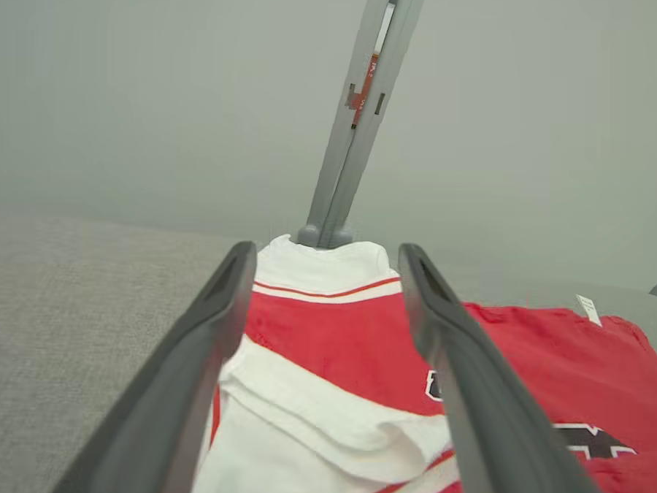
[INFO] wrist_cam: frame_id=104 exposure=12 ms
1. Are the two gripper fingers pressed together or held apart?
Held apart
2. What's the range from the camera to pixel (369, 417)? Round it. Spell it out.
Nineteen centimetres
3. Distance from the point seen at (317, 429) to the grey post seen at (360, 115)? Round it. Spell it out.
Fifty-one centimetres
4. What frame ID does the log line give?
The log line gives a frame ID of 104.
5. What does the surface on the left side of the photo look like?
It is a plain grey surface with a slightly textured look.
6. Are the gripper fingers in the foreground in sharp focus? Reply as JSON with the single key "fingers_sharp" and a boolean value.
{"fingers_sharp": false}
